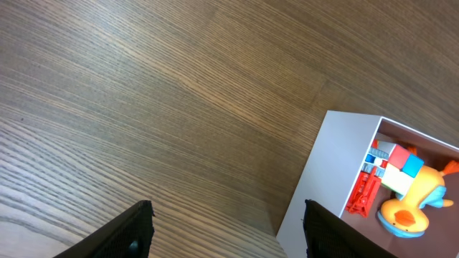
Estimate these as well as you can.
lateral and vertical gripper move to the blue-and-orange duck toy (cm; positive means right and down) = +23, +17
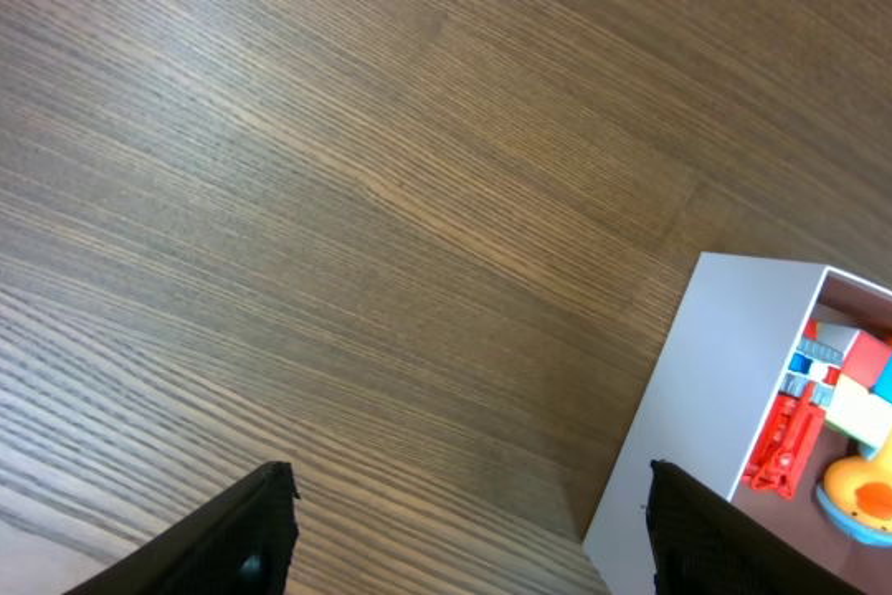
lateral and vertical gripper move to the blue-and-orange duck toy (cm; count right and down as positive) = +23, +17
